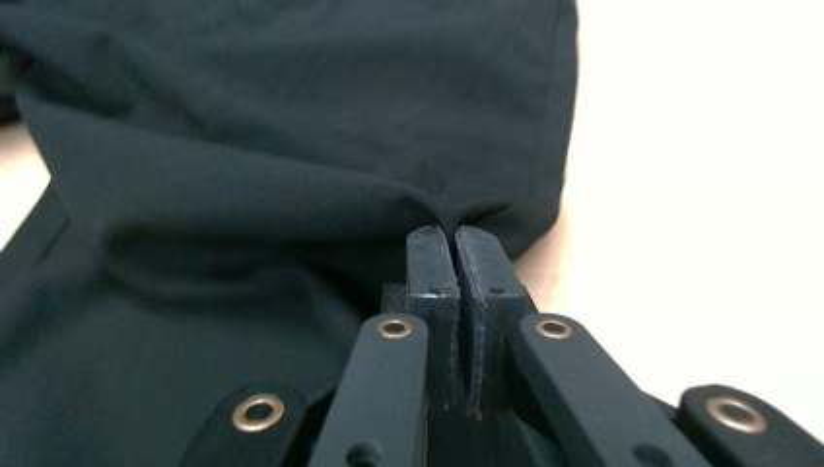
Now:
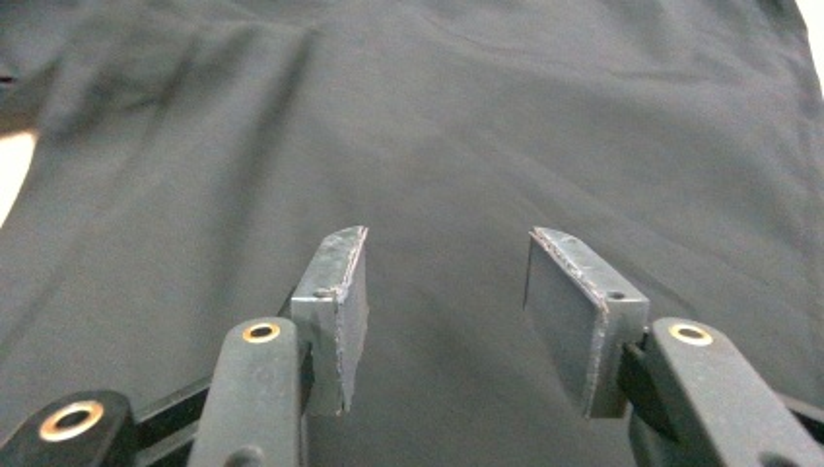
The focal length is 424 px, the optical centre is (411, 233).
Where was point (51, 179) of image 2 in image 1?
out of view
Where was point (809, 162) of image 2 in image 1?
[547, 49]
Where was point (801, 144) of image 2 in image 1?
[543, 37]
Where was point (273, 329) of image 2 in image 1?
on the gripper
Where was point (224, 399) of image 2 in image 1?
on the gripper
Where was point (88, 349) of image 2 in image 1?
out of view
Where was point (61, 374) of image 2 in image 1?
out of view
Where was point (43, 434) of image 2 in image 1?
on the gripper
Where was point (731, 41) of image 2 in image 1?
out of view
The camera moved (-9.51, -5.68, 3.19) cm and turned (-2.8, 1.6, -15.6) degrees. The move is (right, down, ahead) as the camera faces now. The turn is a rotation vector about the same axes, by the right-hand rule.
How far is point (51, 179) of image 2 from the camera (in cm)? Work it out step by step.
Match in image 1: out of view, so can't triangulate
Estimated depth ~ 15.9 cm
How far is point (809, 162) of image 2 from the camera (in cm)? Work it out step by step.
Match in image 1: (547, 49)
Lens distortion: small
With the camera's turn undone = (547, 49) rotated by (2.8, -1.6, 15.6) degrees = (584, 69)
Shift in x = 584 - 809 = -225 px
Pixels from centre = 584 - 411 = 173 px
Depth = (focal length * move right - pixels from centre * move ahead) / shift = (424 * (-9.51) - 173 * 3.19) / (-225) = (-4032.24 - 551.87) / (-225) = -4584.11 / (-225) = 20.4 cm
